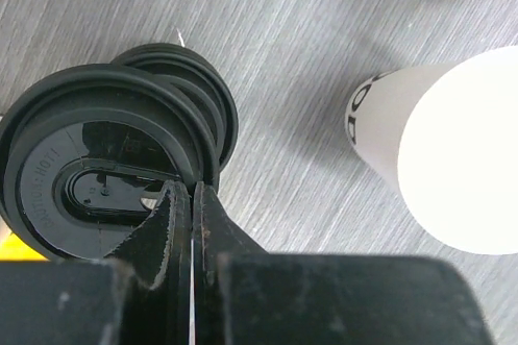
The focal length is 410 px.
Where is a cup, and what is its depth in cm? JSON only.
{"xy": [442, 131], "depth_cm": 16.6}
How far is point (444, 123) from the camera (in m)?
0.165
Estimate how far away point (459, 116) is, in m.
0.164
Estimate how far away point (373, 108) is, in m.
0.212
